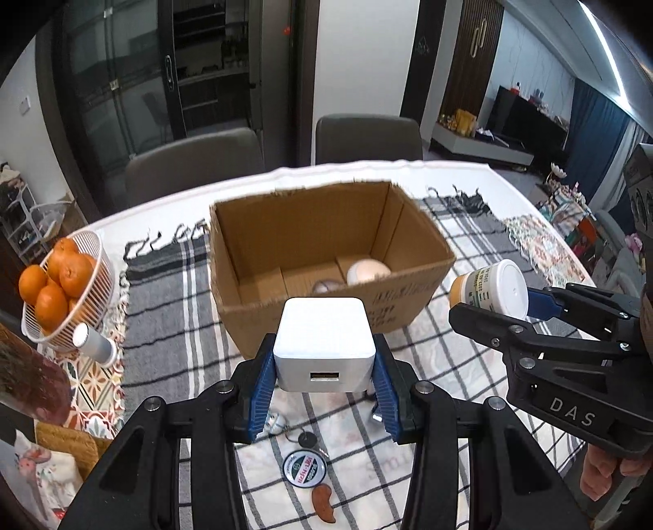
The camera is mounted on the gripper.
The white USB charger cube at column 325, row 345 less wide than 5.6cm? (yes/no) yes
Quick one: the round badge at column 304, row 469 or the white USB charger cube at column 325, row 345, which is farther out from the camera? The round badge is deeper.
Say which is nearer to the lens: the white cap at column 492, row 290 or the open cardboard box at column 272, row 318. The nearer one is the white cap.
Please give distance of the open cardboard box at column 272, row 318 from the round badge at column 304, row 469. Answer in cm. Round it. Straight line: 18cm.
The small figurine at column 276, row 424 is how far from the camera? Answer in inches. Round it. About 9in from the camera.
